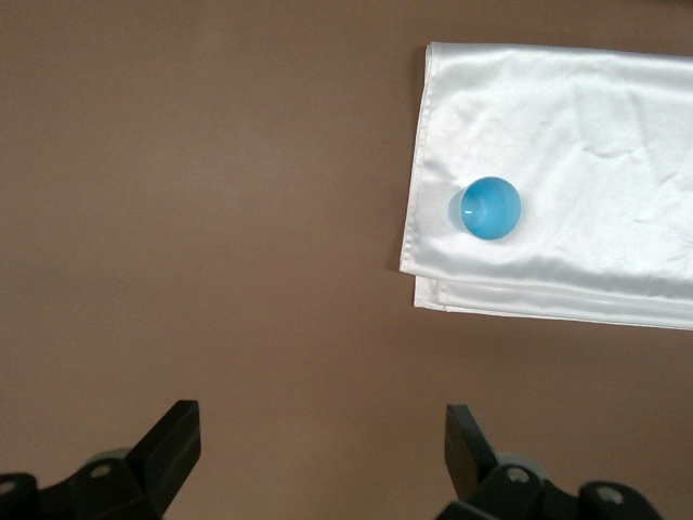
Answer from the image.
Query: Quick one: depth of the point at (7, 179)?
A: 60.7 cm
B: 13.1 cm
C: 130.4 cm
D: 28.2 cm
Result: A: 60.7 cm
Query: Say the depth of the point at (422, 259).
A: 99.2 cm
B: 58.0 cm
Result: B: 58.0 cm
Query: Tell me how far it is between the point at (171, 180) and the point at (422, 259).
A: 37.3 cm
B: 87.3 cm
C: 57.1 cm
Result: A: 37.3 cm
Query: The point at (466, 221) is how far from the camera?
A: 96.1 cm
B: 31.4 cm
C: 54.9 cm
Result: C: 54.9 cm
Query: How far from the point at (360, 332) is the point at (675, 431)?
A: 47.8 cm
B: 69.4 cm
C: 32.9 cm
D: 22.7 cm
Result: A: 47.8 cm
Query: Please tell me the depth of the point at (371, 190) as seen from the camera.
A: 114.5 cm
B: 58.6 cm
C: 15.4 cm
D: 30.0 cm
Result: B: 58.6 cm
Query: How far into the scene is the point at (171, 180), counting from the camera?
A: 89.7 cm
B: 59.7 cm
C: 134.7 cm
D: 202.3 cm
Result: B: 59.7 cm
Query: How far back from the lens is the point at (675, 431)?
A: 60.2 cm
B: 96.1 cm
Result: A: 60.2 cm
